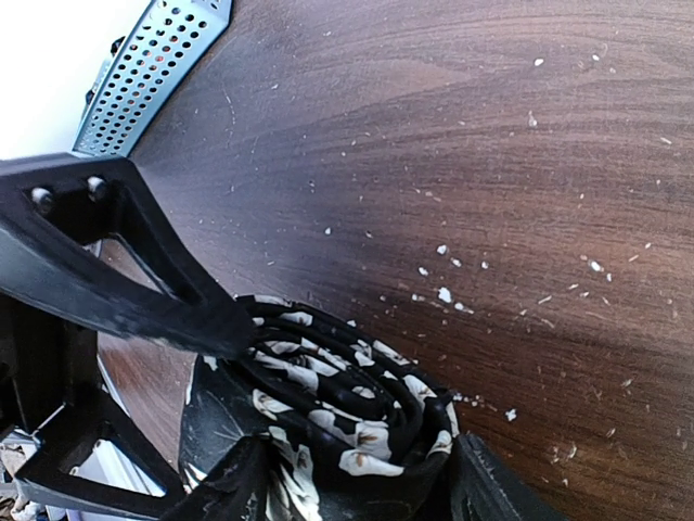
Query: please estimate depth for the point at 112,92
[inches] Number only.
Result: 13
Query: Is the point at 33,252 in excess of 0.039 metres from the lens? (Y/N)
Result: Y
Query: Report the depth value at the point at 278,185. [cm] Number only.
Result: 19
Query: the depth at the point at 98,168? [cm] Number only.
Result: 9
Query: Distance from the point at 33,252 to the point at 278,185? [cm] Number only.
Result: 14
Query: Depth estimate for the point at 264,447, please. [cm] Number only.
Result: 8
